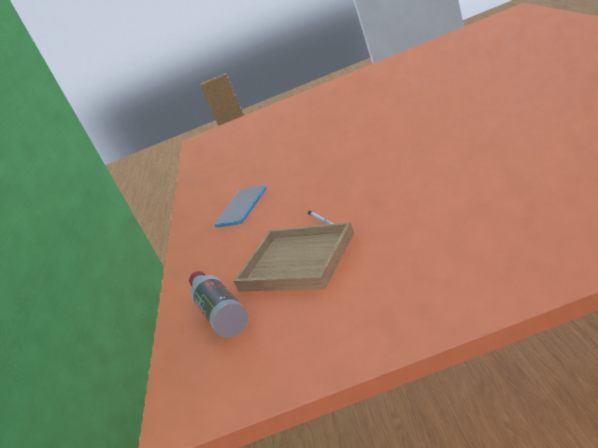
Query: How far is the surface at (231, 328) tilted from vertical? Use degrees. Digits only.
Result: 0
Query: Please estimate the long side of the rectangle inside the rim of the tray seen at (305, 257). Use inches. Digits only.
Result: 6
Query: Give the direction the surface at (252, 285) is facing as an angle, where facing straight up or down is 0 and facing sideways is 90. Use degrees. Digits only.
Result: 88
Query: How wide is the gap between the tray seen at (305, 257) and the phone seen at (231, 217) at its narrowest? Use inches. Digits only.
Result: 5
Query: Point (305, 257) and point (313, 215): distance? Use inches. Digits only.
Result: 5
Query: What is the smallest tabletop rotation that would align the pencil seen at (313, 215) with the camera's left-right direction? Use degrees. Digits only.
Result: 61
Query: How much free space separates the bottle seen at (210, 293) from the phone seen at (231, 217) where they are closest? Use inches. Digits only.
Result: 8
